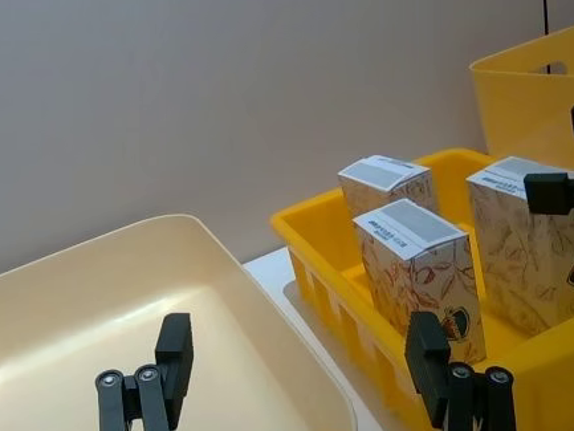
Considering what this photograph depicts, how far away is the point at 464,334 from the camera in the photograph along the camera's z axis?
27.1cm

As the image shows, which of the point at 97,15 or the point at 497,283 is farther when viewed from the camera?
the point at 97,15

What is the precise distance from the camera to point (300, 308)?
42.1 cm

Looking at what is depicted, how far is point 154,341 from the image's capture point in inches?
16.64

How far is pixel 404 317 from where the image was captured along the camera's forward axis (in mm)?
274

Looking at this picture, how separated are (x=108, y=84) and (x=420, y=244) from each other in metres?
0.298

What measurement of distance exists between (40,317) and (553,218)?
0.395m

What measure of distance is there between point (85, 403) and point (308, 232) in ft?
0.691

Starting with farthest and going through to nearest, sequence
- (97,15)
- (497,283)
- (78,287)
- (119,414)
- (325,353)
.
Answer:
(78,287)
(97,15)
(325,353)
(497,283)
(119,414)

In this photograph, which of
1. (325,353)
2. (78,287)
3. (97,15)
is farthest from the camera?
(78,287)

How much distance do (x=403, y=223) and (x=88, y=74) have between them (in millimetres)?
287

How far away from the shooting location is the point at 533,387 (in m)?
0.224

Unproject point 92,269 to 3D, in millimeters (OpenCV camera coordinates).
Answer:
(-168, 47, 445)

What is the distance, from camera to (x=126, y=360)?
1.340 ft

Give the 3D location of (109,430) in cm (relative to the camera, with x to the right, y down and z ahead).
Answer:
(-4.9, 6.0, 14.2)

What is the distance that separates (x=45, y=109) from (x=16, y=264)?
0.135 meters

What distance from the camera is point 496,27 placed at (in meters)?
0.550

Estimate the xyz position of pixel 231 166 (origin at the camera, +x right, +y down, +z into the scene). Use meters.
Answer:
(-0.051, -0.045, 0.485)

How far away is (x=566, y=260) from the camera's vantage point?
27.4cm

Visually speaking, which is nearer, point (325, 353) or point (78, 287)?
point (325, 353)

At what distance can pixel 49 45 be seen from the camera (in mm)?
402

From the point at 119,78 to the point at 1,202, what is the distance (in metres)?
0.139

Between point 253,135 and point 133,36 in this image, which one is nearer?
point 133,36
